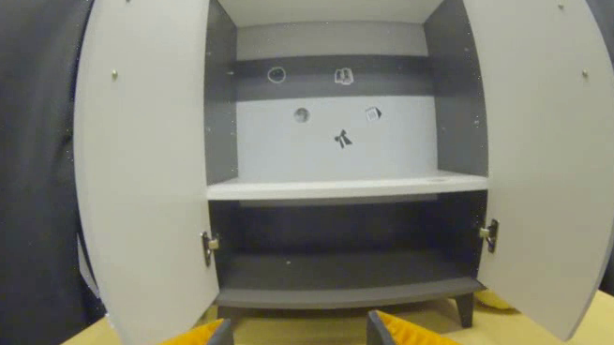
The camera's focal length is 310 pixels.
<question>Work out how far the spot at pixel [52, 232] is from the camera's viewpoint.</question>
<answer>About 78.8 centimetres.</answer>
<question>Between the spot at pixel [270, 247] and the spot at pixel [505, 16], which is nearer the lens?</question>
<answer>The spot at pixel [505, 16].</answer>
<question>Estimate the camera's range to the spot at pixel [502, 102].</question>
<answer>About 39.9 centimetres.</answer>
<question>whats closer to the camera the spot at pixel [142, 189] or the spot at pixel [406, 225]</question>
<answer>The spot at pixel [142, 189].</answer>
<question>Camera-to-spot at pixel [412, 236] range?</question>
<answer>About 71.2 centimetres.</answer>
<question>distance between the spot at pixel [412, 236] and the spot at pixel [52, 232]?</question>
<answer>About 120.0 centimetres.</answer>
